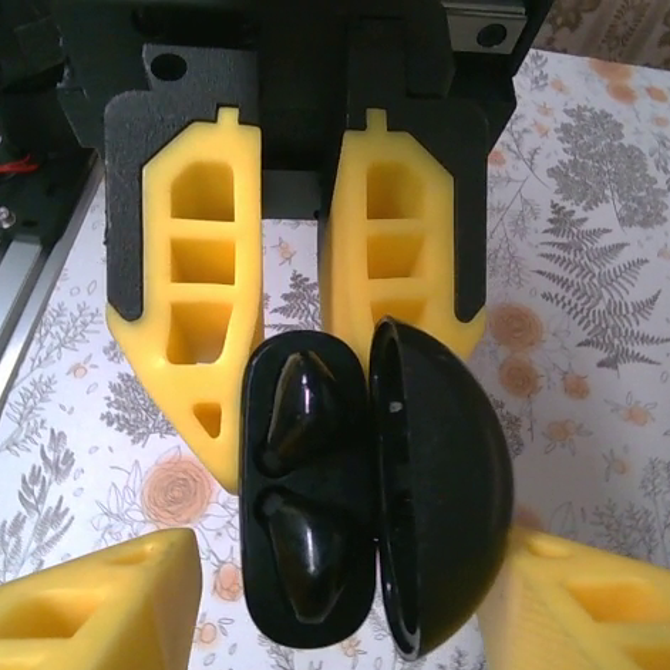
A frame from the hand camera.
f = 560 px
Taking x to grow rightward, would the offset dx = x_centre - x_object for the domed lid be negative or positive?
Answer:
negative
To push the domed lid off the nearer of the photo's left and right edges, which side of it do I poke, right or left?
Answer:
left
